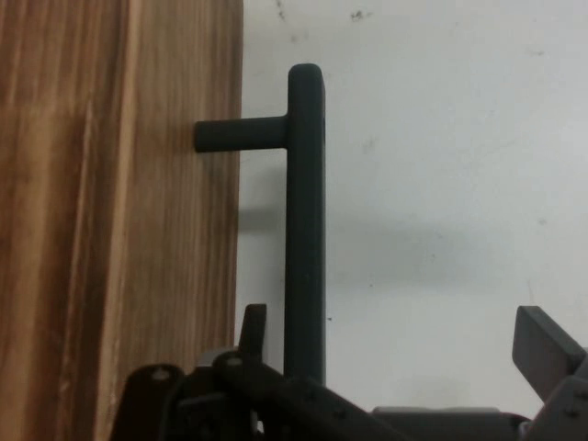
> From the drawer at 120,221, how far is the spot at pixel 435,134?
17.9 cm
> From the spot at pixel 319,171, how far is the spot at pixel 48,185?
10.0 cm
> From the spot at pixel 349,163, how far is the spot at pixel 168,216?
12.2 cm
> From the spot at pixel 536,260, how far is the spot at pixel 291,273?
12.7 cm
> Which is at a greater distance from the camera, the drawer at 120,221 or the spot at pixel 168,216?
the spot at pixel 168,216
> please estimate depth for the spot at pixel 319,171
22.0 cm
